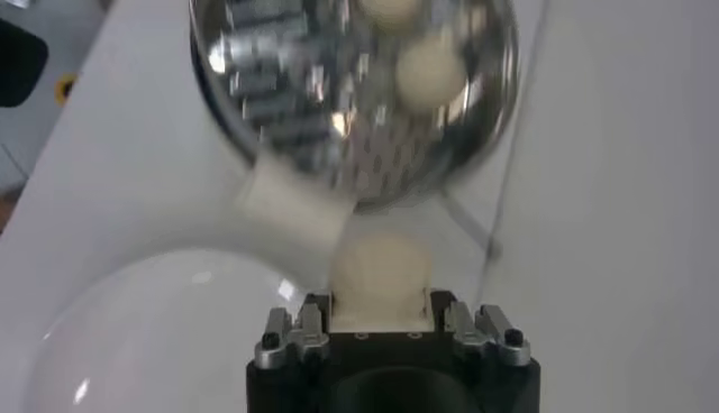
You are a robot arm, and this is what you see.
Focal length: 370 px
Operator: Let me check the distance from the surface at x=616, y=128 to the surface at x=494, y=132.
Robot: 280 millimeters.
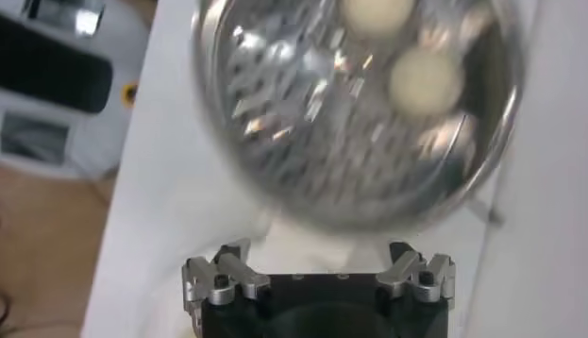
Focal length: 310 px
Operator: Let me check the distance from the surface at x=300, y=41 to the surface at x=418, y=51.
Robot: 121 millimeters.
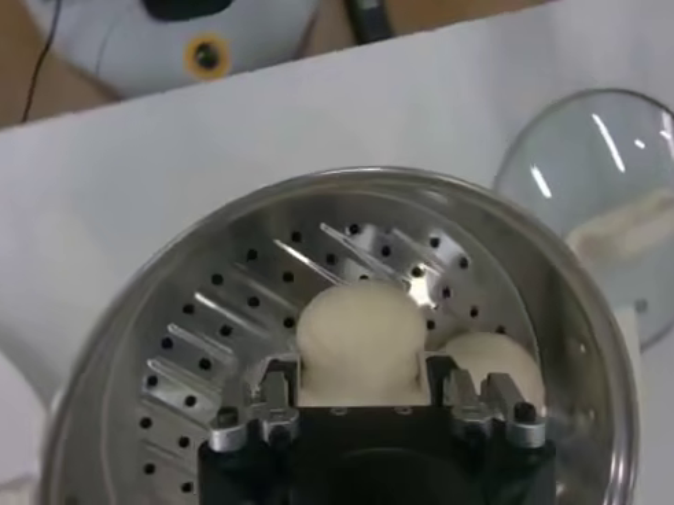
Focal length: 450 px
Operator: Let me check the distance from the surface at x=54, y=299 to the surface at x=390, y=25.
Robot: 1026 millimeters.
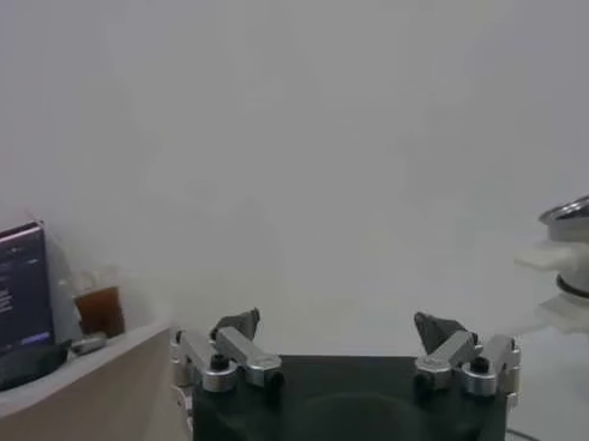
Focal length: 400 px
Operator: Let me check the distance from the surface at x=52, y=209 to the surface at x=80, y=255.
Robot: 112 millimeters.
